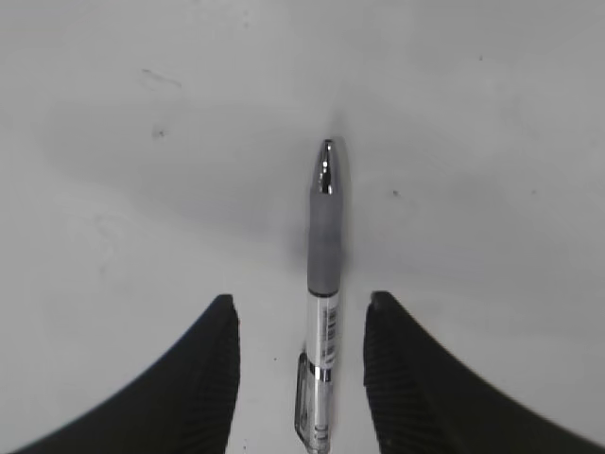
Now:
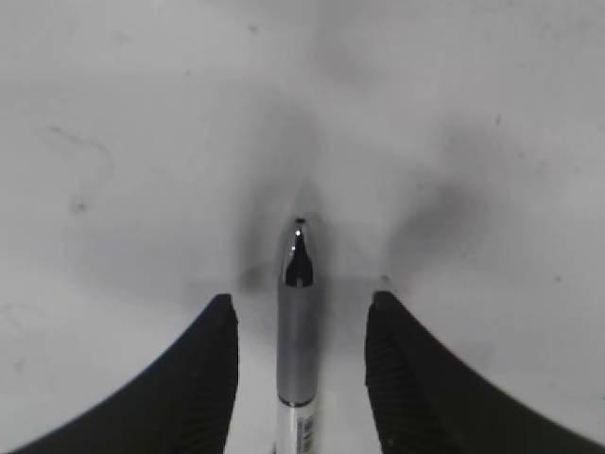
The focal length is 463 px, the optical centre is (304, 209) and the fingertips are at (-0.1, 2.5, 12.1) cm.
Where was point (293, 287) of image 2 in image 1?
[324, 194]
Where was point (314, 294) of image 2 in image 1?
[338, 204]
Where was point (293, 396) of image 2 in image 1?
[321, 286]
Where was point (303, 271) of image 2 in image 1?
[332, 182]
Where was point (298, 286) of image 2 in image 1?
[328, 192]
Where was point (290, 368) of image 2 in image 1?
[319, 260]
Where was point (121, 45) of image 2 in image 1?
out of view
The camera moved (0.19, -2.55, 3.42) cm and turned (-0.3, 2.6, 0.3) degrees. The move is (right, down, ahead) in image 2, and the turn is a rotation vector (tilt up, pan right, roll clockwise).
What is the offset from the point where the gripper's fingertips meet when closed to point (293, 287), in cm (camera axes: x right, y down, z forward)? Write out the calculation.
In image 1: (324, 194)
Lens distortion: small
Corrected for the turn = (324, 194) rotated by (0.3, -2.6, -0.3) degrees = (303, 192)
Disparity in y = 192 - 287 = -95 px
Pixels from centre = 192 - 209 = -17 px
Depth = (focal length · move down - pixels from centre · move ahead) / disparity = (463 · (-2.55) - (-17) · 3.42) / (-95) = (-1180.65 - (-58.14)) / (-95) = -1122.51 / (-95) = 11.8 cm
Right of the camera = (x - centre x) · depth / focal length = (293 - 304) · 11.8 / 463 = -0.3 cm
Down from the camera = (y - centre y) · depth / focal length = (287 - 209) · 11.8 / 463 = 2.0 cm
From the fingertips = (right, down, depth) - fingertips = (-0.3, 2.0, 11.8) - (-0.1, 2.5, 12.1) = (-0.2, -0.5, -0.3) cm
Between the fingers? yes
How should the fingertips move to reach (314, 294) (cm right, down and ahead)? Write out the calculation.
In image 1: (338, 204)
Lens distortion: small
Corrected for the turn = (338, 204) rotated by (0.3, -2.6, -0.3) degrees = (317, 201)
Disparity in y = 201 - 294 = -93 px
Pixels from centre = 201 - 209 = -8 px
Depth = (focal length · move down - pixels from centre · move ahead) / disparity = (463 · (-2.55) - (-8) · 3.42) / (-93) = (-1180.65 - (-27.36)) / (-93) = -1153.29 / (-93) = 12.4 cm
Right of the camera = (x - centre x) · depth / focal length = (314 - 304) · 12.4 / 463 = 0.3 cm
Down from the camera = (y - centre y) · depth / focal length = (294 - 209) · 12.4 / 463 = 2.3 cm
From the fingertips = (right, down, depth) - fingertips = (0.3, 2.3, 12.4) - (-0.1, 2.5, 12.1) = (0.4, -0.2, 0.3) cm
Between the fingers? yes
